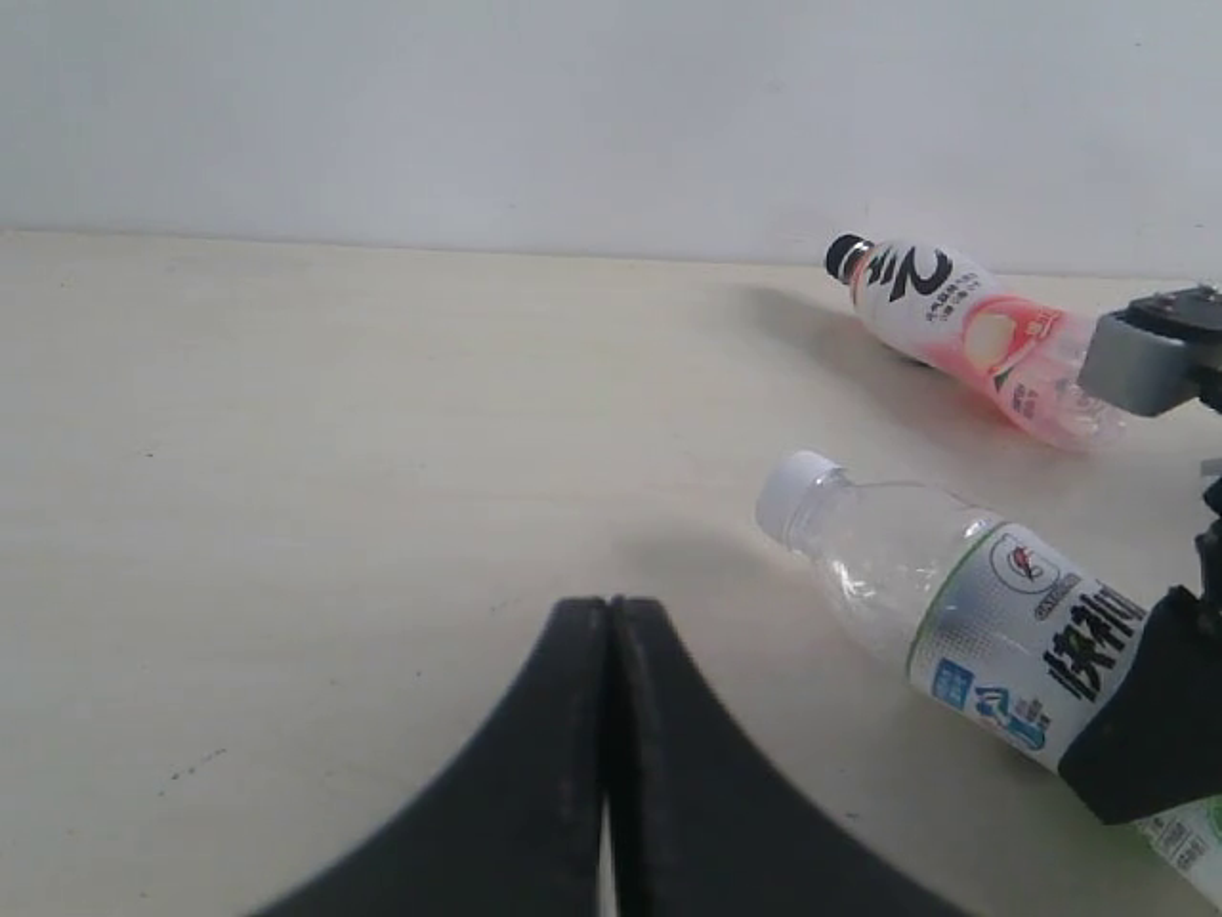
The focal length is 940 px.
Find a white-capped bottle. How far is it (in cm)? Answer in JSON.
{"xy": [999, 629], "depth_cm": 27.8}
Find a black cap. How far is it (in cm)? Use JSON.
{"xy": [846, 243], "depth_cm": 60.9}
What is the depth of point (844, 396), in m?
0.53
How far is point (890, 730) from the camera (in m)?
0.34
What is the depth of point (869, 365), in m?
0.57
